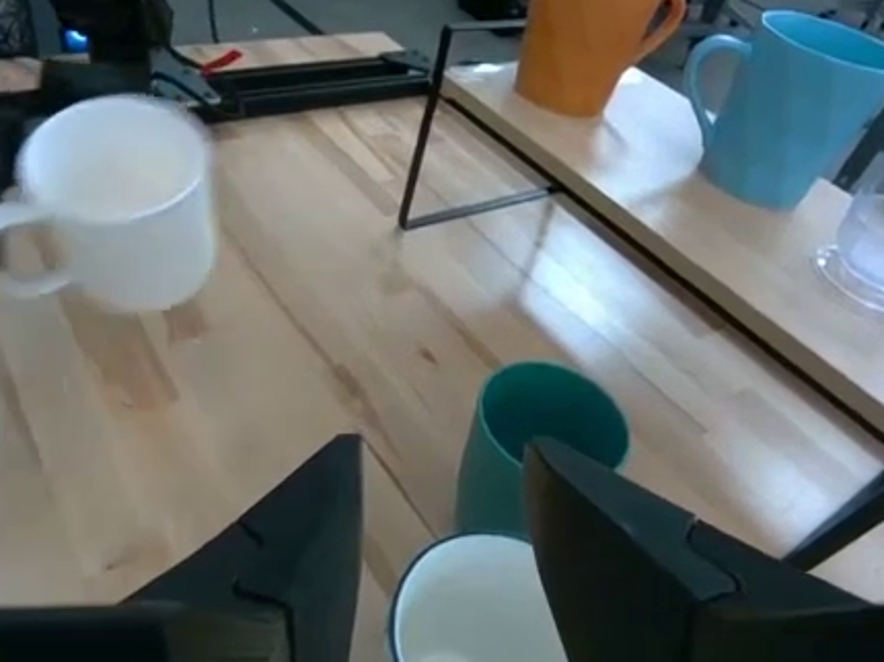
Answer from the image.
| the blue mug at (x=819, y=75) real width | 4 in |
